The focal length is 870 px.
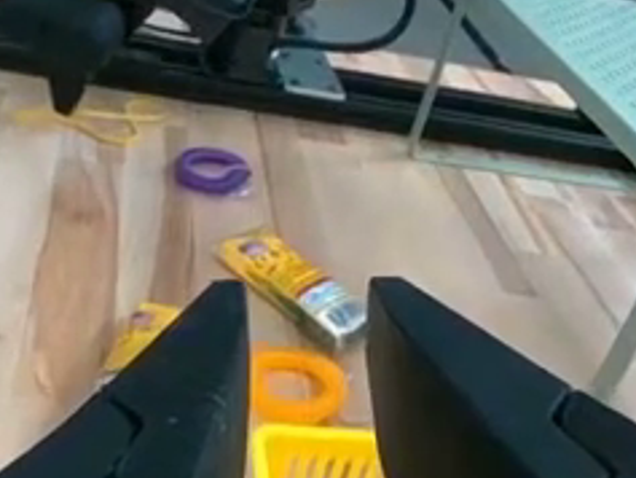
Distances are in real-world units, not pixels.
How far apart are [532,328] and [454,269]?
0.062m

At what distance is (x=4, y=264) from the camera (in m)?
0.452

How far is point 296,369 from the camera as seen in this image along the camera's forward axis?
443 millimetres

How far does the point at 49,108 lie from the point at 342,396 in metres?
0.314

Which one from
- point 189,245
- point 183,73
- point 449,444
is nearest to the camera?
point 449,444

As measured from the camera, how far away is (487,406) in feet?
0.249

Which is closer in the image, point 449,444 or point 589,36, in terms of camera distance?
point 449,444

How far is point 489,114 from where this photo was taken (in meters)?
0.777

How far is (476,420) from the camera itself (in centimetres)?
7.5

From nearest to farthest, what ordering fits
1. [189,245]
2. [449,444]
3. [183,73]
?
1. [449,444]
2. [189,245]
3. [183,73]

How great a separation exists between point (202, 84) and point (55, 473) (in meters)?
0.628

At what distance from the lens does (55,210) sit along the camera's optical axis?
50.3 cm

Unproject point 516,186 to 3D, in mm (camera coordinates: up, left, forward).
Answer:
(42, -154, 698)

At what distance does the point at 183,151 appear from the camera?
59.0 centimetres

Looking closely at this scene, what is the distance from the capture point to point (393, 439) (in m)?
0.099

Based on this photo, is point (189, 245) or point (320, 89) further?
point (320, 89)

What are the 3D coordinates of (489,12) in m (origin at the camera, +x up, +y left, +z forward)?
(0.150, -0.112, 0.578)

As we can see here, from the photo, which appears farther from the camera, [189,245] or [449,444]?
[189,245]

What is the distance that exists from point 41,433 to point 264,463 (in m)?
0.110

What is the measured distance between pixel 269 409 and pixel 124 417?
35.1cm

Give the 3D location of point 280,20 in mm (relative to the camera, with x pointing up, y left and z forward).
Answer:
(165, 29, 649)

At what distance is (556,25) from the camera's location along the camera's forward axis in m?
0.542

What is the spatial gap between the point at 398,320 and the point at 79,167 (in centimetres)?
48.5
